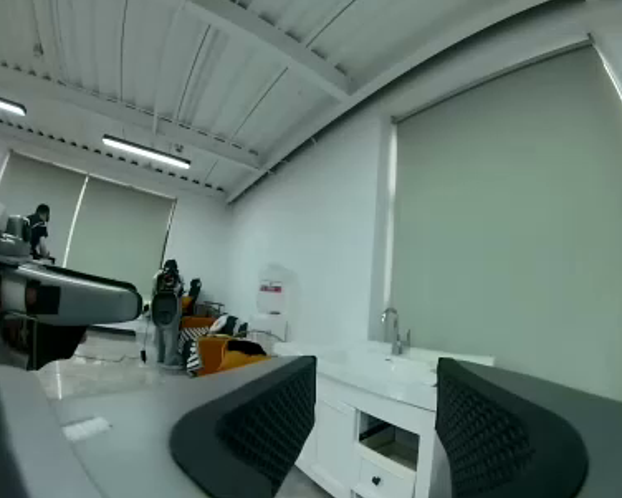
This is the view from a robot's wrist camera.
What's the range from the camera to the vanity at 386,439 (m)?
It's roughly 0.878m from the lens.

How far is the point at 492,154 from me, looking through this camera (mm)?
I'd say 1100mm.

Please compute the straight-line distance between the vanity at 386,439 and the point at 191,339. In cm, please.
Around 286.5cm, point to point.

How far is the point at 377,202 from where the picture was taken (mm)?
1636mm or so.

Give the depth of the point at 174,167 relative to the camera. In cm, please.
It's 413.3cm away.

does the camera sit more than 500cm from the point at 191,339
no

